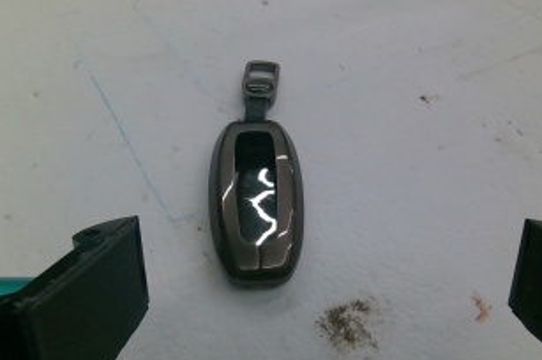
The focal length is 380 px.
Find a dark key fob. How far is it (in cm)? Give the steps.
Pixel: (255, 179)
Endpoints: (210, 174), (299, 174)
Apparent span = 299 - 210 = 89 px
Real span ≈ 3.9 cm
Distance = focal length * real span / apparent span = 380 * 3.9 / 89 = 16.7 cm
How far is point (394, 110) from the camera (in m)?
0.231
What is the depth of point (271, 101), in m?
0.220
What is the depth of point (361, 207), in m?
0.184
